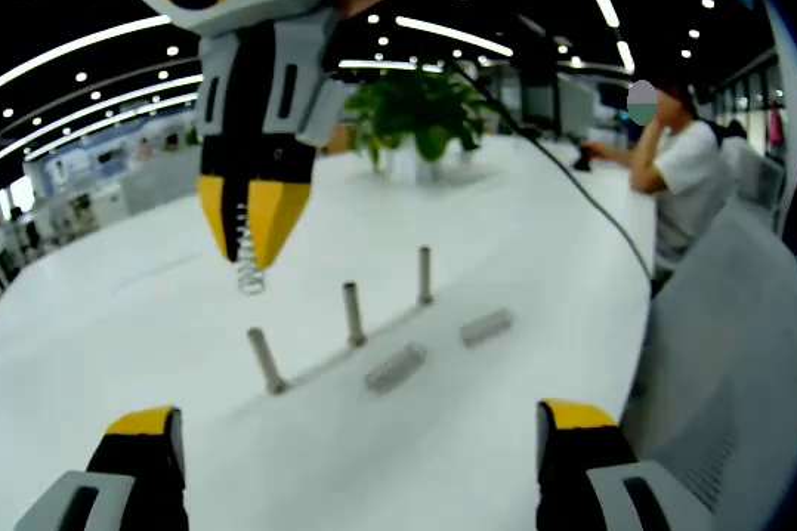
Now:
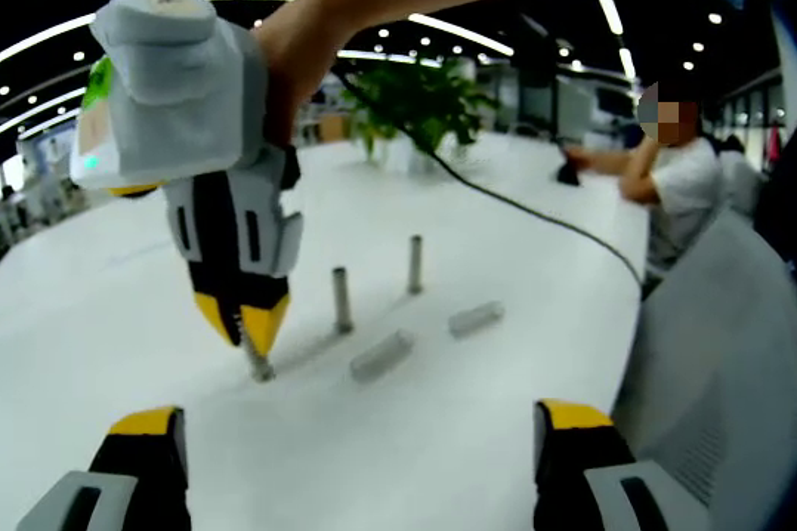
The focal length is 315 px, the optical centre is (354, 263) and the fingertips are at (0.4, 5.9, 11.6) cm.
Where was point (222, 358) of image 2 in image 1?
[235, 374]
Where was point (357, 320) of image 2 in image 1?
[369, 333]
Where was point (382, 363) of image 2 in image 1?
[395, 374]
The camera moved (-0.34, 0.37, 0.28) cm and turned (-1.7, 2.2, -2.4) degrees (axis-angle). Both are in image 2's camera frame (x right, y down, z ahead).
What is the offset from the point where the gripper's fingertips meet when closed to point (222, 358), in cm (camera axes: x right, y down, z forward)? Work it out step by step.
Same point in image 1: (235, 374)
Lens distortion: too large to triangulate
Depth by eye ≈ 23.6 cm
Right of the camera ≈ -10.9 cm
Down from the camera ≈ 7.9 cm
From the fingertips = (right, down, depth) − fingertips = (-10.9, 7.9, 23.6) − (0.4, 5.9, 11.6) = (-11.3, 2.0, 12.0) cm
Is that point where the fingertips would close? no
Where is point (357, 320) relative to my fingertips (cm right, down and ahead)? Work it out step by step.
Same point in image 1: (369, 333)
Lens distortion: small
Without the rotation = (369, 333) rotated by (1.7, -2.2, 2.4) degrees = (354, 324)
Shift in y = 324 − 320 = 4 px, too small to triangulate
Depth by eye ≈ 27.5 cm
Right of the camera = (x − centre x) × depth / focal length = (357 − 354) × 27.5 / 315 = 0.3 cm
Down from the camera = (y − centre y) × depth / focal length = (320 − 263) × 27.5 / 315 = 5.0 cm
From the fingertips = (right, down, depth) − fingertips = (0.3, 5.0, 27.5) − (0.4, 5.9, 11.6) = (-0.1, -0.9, 15.9) cm
Is that point where the fingertips would close? no
